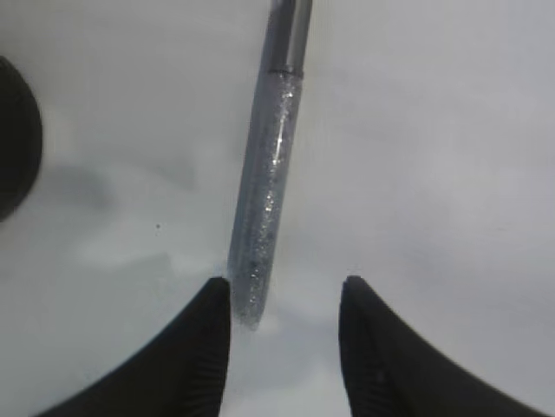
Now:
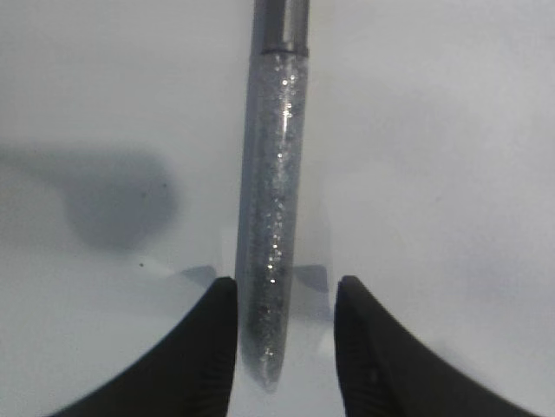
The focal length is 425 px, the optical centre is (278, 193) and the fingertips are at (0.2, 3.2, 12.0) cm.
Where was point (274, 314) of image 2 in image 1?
[261, 269]
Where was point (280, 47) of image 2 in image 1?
[283, 68]
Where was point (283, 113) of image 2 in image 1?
[281, 117]
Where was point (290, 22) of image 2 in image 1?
[293, 50]
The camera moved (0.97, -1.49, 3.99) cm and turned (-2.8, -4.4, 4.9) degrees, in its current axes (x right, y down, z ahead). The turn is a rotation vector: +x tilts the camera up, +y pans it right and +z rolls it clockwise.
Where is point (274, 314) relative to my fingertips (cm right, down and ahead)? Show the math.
Same point in image 1: (261, 269)
Lens distortion: small
Corrected for the turn = (261, 269) rotated by (2.8, 4.4, -4.9) degrees = (299, 248)
Parallax in y = 248 − 314 = -66 px
Pixels from centre = 248 − 193 = 55 px
Depth = (focal length × move down − pixels from centre × move ahead) / parallax = (425 × (-1.49) − 55 × 3.99) / (-66) = (-633.25 − 219.45) / (-66) = -852.7 / (-66) = 12.9 cm
Right of the camera = (x − centre x) × depth / focal length = (274 − 278) × 12.9 / 425 = -0.1 cm
Down from the camera = (y − centre y) × depth / focal length = (314 − 193) × 12.9 / 425 = 3.7 cm
From the fingertips = (right, down, depth) − fingertips = (-0.1, 3.7, 12.9) − (0.2, 3.2, 12.0) = (-0.3, 0.5, 0.9) cm
Between the fingers? maybe
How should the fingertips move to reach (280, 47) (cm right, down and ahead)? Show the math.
Same point in image 1: (283, 68)
Lens distortion: small
Corrected for the turn = (283, 68) rotated by (2.8, 4.4, -4.9) degrees = (304, 43)
Parallax in x = 304 − 280 = 24 px
Pixels from centre = 304 − 278 = 26 px
Depth = (focal length × move right − pixels from centre × move ahead) / parallax = (425 × 0.97 − 26 × 3.99) / 24 = (412.25 − 103.74) / 24 = 308.51 / 24 = 12.9 cm
Right of the camera = (x − centre x) × depth / focal length = (280 − 278) × 12.9 / 425 = 0.1 cm
Down from the camera = (y − centre y) × depth / focal length = (47 − 193) × 12.9 / 425 = -4.4 cm
From the fingertips = (right, down, depth) − fingertips = (0.1, -4.4, 12.9) − (0.2, 3.2, 12.0) = (-0.1, -7.6, 0.9) cm
Between the fingers? no
